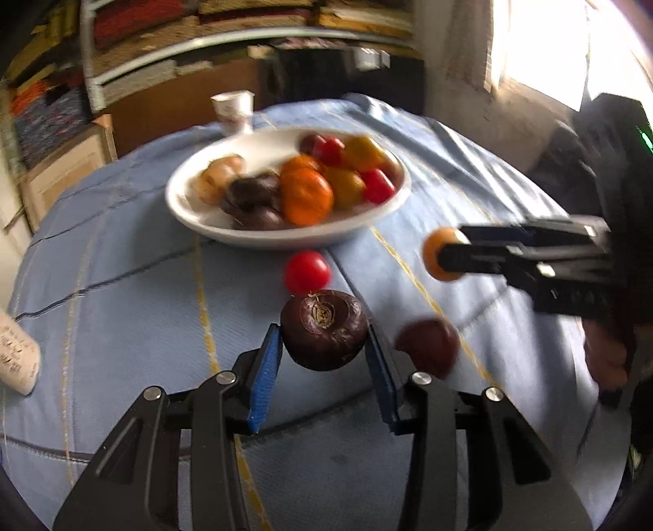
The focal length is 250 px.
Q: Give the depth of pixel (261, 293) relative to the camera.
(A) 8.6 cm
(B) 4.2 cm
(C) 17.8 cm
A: C
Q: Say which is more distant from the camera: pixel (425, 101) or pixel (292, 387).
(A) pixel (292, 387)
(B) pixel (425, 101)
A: B
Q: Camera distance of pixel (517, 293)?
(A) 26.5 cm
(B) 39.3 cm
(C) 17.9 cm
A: C
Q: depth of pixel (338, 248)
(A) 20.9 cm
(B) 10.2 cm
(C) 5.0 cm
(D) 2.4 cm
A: A
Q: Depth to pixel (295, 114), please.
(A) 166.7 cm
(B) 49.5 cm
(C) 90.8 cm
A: B
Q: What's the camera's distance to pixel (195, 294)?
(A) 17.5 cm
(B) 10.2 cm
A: A
